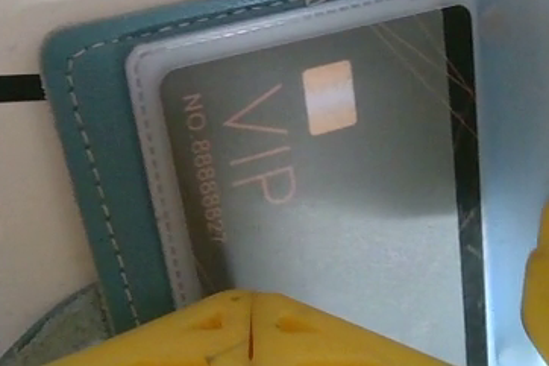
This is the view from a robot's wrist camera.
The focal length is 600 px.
**Question:** Find the left/right offset of the card holder at pixel [87, 175] relative to the tips of the gripper. Round it. Reply in plain English.
**Answer:** Looks like 1 in to the left.

**Question:** What is the up/down distance the TCP must travel in the tool frame to align with the card holder at pixel [87, 175]? Round it. Reply in plain English.
**Answer:** Approximately 1 in up.

**Question:** Is the grey credit card at pixel [367, 192] leftward or rightward of the gripper? Reply in plain English.
**Answer:** Right, judging by the image.

**Question:** I want to point straight at the grey credit card at pixel [367, 192]. In my camera view, up or down? Reply in plain English.
**Answer:** Up from the camera's view.

**Question:** How much distance separates the camera from the card holder at pixel [87, 175]? Round it. Reply in plain English.
**Answer:** The depth is 3 in.

